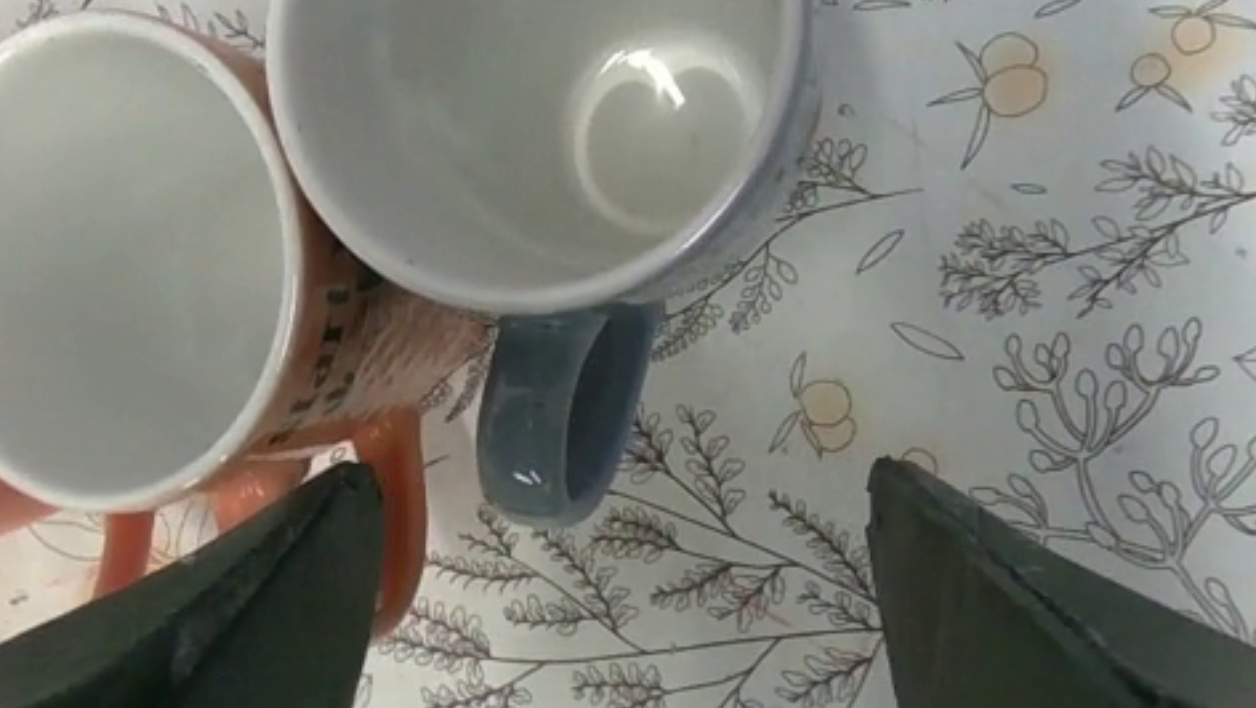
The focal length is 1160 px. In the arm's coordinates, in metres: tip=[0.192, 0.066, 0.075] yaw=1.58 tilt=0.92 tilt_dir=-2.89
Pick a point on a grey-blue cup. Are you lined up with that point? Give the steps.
Grey-blue cup: pixel (544, 49)
Spot straight below the gripper: (741, 446)
Gap right in the picture ~ -0.028 m
Gap up in the picture ~ 0.070 m
Picture right, in the arm's axes = (cos(yaw), sin(yaw)) = (cos(1.58), sin(1.58)) = (-0.009, 1.000)
Picture up, in the arm's axes = (-sin(yaw), cos(yaw)) = (-1.000, -0.009)
Move = gap right * picture right + gap up * picture up = -0.028 * (-0.009, 1.000) + 0.070 * (-1.000, -0.009) = (-0.070, -0.029) m
New position = tip + move = (0.192, 0.066) + (-0.070, -0.029) = (0.122, 0.037) m
Distance to move = sqrt((-0.070)**2 + (-0.029)**2) = 0.076 m
Lined up (within 0.02 m)? 0.076 >= 0.02, so no
